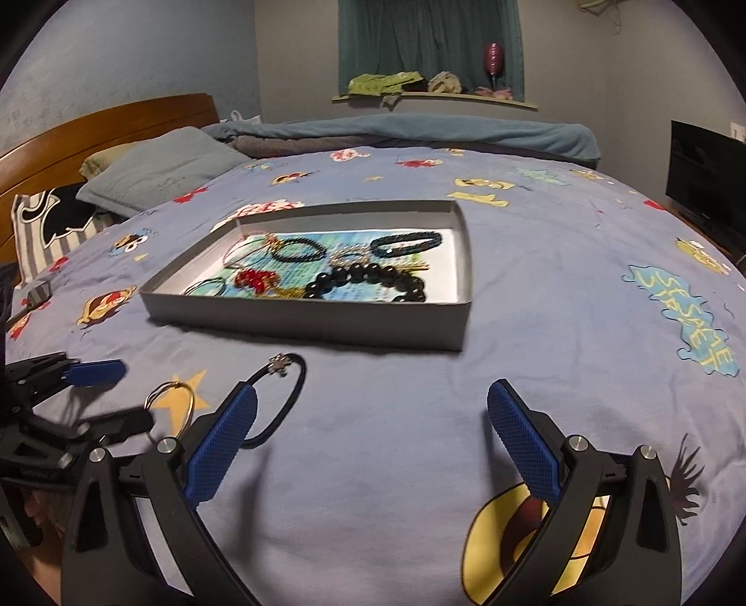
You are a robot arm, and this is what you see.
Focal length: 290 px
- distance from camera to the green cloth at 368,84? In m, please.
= 1.725
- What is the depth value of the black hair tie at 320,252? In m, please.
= 0.287
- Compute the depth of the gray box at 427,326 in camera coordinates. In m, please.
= 0.155
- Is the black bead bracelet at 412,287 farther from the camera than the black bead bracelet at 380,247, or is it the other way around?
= black bead bracelet at 380,247
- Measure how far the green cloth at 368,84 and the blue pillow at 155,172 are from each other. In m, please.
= 1.768
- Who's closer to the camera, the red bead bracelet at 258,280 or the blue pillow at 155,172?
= red bead bracelet
